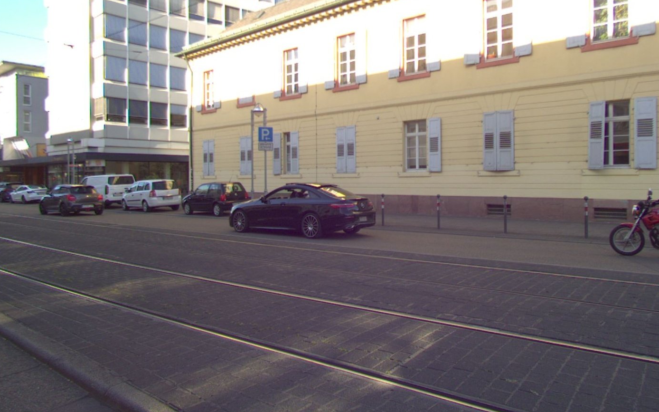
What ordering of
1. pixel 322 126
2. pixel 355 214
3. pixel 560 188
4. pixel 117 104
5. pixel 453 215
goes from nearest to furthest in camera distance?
pixel 355 214 < pixel 560 188 < pixel 453 215 < pixel 322 126 < pixel 117 104

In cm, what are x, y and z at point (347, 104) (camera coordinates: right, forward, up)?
(83, 2067, 436)

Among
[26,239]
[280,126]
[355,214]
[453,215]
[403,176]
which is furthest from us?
[280,126]

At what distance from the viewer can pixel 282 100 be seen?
2336 cm

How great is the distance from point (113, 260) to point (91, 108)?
34.5 m

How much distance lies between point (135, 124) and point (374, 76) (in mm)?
27021

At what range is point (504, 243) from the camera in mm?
11054

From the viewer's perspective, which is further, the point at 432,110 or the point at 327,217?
the point at 432,110

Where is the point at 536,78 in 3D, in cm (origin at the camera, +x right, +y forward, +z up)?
(686, 1517, 409)

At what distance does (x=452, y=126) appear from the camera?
17.3m

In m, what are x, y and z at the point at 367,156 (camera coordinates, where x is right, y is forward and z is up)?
(1.65, 20.07, 2.05)

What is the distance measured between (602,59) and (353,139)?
9993 millimetres

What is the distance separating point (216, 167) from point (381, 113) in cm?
1181

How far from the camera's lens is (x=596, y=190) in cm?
1421

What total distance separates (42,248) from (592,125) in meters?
15.1

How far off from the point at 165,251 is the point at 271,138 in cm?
969

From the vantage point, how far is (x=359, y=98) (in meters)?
20.2

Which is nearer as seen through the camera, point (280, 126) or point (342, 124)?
point (342, 124)

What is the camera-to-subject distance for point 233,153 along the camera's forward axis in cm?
2625

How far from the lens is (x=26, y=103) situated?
52.0 meters

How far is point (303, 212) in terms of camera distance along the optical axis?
1255 cm

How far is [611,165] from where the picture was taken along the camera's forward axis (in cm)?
1406
